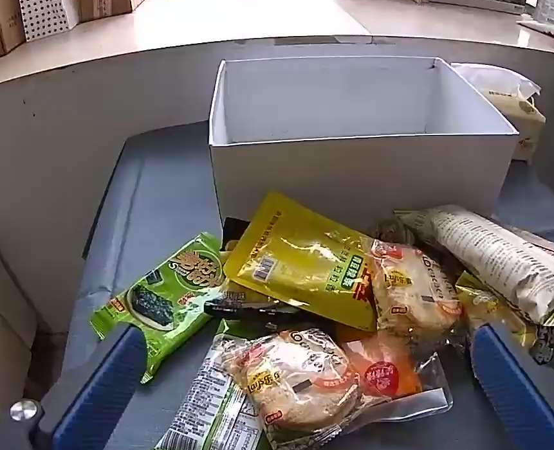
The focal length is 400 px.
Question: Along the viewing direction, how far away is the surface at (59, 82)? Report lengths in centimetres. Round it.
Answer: 50 centimetres

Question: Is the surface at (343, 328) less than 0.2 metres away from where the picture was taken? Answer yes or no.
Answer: no

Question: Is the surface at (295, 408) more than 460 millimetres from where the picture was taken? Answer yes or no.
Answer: no

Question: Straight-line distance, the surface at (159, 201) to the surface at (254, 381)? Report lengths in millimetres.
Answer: 265 millimetres

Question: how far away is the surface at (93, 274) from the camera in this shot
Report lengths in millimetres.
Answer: 372 millimetres

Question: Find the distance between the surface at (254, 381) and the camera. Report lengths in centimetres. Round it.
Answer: 25 centimetres

